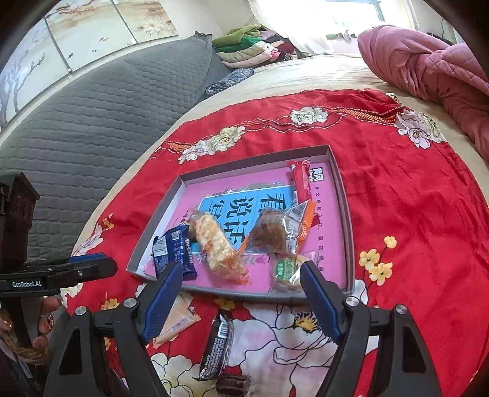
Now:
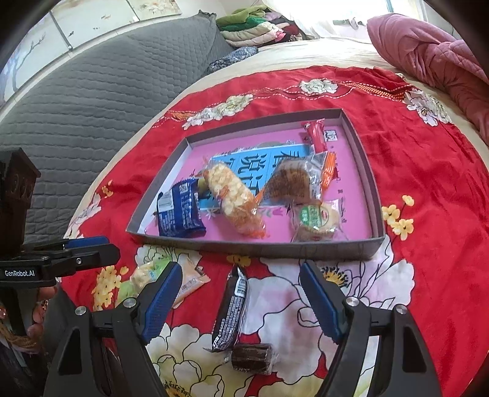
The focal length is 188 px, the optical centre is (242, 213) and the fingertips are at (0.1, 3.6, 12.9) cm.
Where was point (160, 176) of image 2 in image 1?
[156, 217]
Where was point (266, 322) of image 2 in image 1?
[247, 357]
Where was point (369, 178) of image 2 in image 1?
[348, 227]
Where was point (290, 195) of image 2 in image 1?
[271, 245]
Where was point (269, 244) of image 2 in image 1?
[249, 294]
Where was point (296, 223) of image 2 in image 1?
[273, 275]
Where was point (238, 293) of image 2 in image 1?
[221, 335]
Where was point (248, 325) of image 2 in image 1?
[231, 358]
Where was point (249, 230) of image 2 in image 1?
[233, 278]
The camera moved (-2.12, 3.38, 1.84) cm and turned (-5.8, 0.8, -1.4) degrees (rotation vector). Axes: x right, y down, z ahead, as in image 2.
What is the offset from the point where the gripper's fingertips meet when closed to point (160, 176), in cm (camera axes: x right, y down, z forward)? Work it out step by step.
Match in image 1: (156, 217)
Lens distortion: too large to triangulate
Estimated depth ≈ 29.9 cm
Right of the camera ≈ -14.1 cm
Down from the camera ≈ -6.4 cm
From the fingertips = (right, down, depth) − fingertips = (-14.1, -6.4, 29.9) − (0.1, 3.6, 12.9) = (-14.2, -10.0, 17.0) cm
Between the fingers? no
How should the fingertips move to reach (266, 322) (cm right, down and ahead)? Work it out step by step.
Match in image 1: (247, 357)
Lens distortion: too large to triangulate
Estimated depth ≈ 13.8 cm
Right of the camera ≈ 2.1 cm
Down from the camera ≈ 9.1 cm
From the fingertips = (right, down, depth) − fingertips = (2.1, 9.1, 13.8) − (0.1, 3.6, 12.9) = (2.0, 5.5, 0.9) cm
Between the fingers? no
